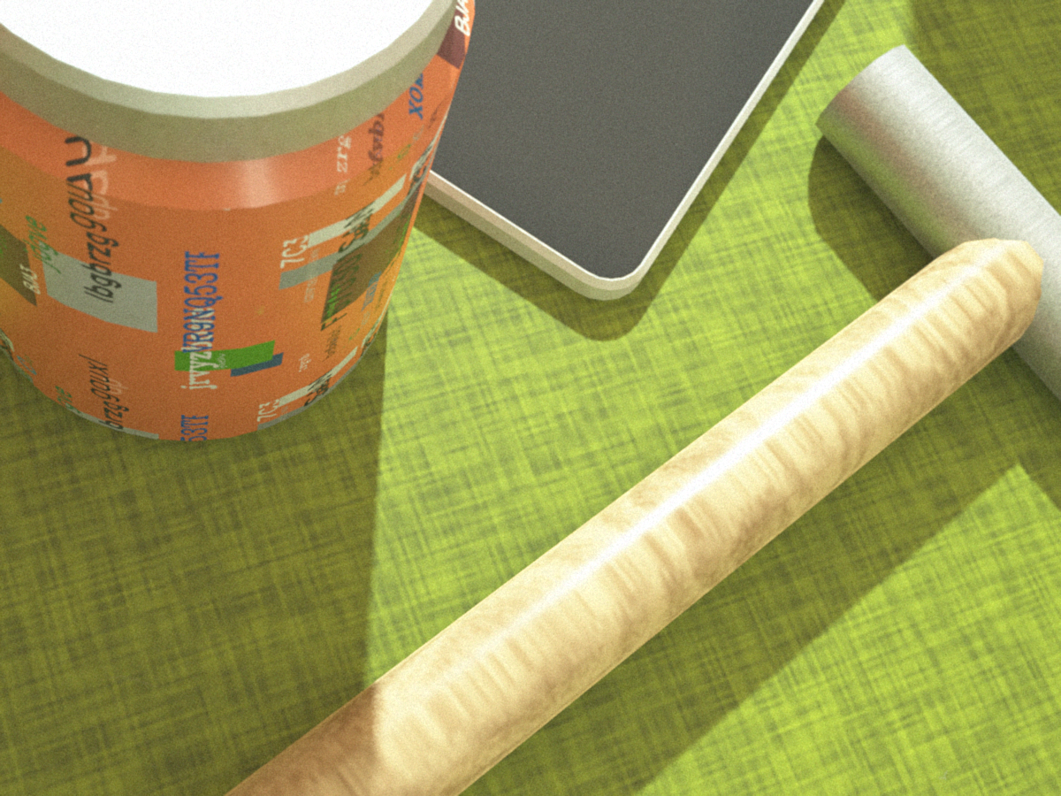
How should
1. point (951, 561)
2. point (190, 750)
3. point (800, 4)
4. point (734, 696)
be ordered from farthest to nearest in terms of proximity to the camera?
point (800, 4) > point (951, 561) > point (734, 696) > point (190, 750)

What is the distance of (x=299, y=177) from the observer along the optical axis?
209 mm

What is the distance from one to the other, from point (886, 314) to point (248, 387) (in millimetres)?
135

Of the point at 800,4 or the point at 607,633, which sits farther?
the point at 800,4

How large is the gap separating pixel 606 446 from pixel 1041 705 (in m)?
0.106

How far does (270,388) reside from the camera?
0.274 m

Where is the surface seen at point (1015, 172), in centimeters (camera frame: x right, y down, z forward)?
(10.8, -5.0, 33.3)

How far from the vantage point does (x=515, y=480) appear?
1.004 ft

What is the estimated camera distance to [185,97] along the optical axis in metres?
0.190

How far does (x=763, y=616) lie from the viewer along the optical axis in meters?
0.307

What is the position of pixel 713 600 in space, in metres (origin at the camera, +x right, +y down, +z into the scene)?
(0.037, 0.041, 0.306)

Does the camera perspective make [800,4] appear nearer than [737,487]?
No

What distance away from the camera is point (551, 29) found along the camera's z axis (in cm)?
34.1

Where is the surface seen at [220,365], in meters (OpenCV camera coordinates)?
(-0.053, -0.006, 0.257)

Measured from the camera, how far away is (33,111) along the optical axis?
19.8 centimetres

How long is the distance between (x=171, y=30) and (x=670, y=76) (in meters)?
0.172

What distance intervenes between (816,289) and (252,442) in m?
0.132

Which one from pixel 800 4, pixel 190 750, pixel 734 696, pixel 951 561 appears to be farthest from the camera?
pixel 800 4

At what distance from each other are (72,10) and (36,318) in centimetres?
7.6

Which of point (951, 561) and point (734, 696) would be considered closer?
point (734, 696)

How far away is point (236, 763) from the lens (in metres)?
0.273

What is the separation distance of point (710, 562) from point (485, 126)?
0.109m

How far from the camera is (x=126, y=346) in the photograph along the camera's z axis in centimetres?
24.9
